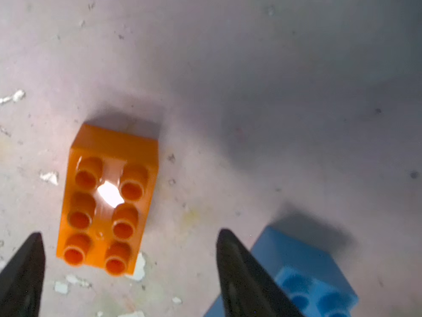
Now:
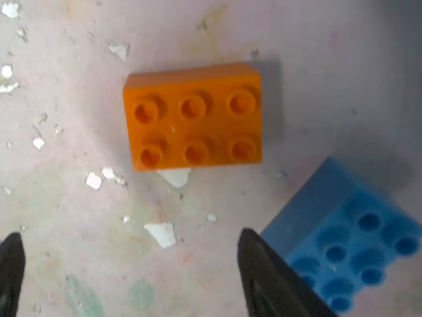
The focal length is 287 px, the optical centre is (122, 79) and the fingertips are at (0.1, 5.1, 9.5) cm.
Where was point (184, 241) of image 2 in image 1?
out of view
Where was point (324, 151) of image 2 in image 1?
[260, 227]
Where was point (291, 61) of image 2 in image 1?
[206, 158]
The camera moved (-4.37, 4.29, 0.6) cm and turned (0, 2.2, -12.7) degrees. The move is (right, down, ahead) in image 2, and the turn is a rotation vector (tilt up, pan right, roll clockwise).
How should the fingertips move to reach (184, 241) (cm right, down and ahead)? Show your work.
Same point in image 1: out of view, so can't triangulate
Depth ≈ 14.0 cm
Right of the camera ≈ 3.0 cm
Down from the camera ≈ 7.4 cm
Offset = (right, down, depth) - fingertips = (3.0, 7.4, 14.0) - (0.1, 5.1, 9.5) = (2.9, 2.3, 4.5) cm
Would the fingertips close on that exact spot? no
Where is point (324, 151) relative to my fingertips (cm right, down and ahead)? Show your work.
Same point in image 1: (260, 227)
Lens distortion: small
With the camera's turn undone = (260, 227) rotated by (0, -2.2, 12.7) degrees = (212, 250)
Parallax in x = 212 - 324 = -112 px
Pixels from centre = 212 - 122 = 90 px
Depth = (focal length · move right - pixels from centre · move ahead) / parallax = (287 · (-4.37) - 90 · 0.6) / (-112) = (-1254.19 - 54) / (-112) = -1308.19 / (-112) = 11.7 cm
Right of the camera ≈ 8.3 cm
Down from the camera ≈ 2.7 cm
Offset = (right, down, depth) - fingertips = (8.3, 2.7, 11.7) - (0.1, 5.1, 9.5) = (8.2, -2.4, 2.2) cm
Would the fingertips close on that exact spot? no
